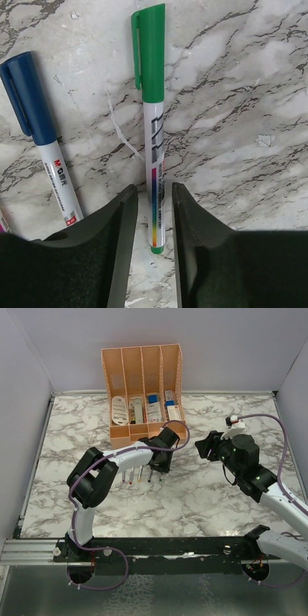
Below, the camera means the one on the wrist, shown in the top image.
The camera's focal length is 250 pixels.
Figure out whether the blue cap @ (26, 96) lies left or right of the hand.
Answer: Left for the blue cap @ (26, 96).
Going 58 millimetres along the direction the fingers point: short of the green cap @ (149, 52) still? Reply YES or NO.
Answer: NO
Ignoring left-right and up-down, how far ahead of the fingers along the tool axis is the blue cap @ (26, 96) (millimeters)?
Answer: It's 11 millimetres.
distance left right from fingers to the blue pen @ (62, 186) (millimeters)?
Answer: 48 millimetres left to line up with the blue pen @ (62, 186).
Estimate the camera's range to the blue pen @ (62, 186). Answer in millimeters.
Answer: Looks like 133 millimetres.
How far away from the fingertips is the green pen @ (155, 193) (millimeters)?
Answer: 5 millimetres away.
